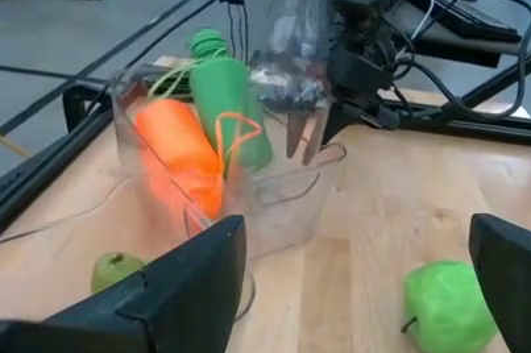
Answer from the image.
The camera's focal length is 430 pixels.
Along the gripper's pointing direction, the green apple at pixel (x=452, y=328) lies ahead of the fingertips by 0.16 m.
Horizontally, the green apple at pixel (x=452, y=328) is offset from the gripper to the right.
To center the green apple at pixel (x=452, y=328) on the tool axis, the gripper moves 0.09 m to the right and 0.18 m down.
